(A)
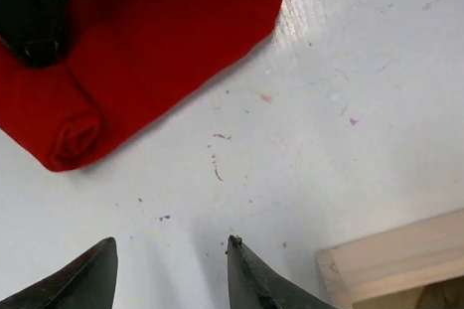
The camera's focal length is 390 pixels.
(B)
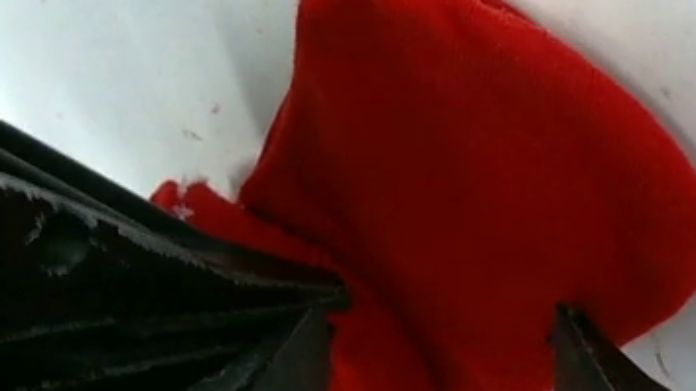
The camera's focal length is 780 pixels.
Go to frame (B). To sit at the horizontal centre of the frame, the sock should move left.
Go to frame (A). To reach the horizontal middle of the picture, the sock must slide right.
